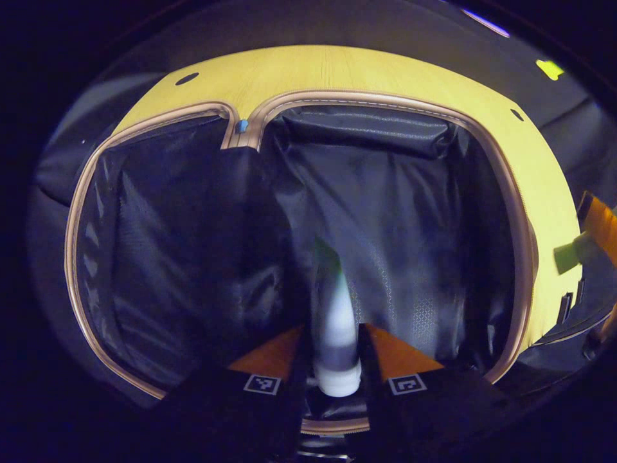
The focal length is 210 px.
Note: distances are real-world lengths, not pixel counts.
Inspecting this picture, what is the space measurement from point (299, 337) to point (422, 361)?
2.81 inches

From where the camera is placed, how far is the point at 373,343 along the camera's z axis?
0.308 feet

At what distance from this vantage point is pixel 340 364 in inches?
3.15

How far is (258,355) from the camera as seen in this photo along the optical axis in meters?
0.085

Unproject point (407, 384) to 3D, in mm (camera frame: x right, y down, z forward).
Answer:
(36, 68, 51)

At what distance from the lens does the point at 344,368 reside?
0.261 ft

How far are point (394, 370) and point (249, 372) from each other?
0.064m

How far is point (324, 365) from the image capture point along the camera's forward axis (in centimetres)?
8.2

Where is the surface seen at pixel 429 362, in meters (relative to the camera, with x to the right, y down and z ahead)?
(0.053, 0.069, 0.064)

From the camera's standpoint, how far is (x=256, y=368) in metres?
0.073

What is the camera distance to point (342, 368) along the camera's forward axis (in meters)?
0.079

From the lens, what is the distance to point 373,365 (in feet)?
0.235
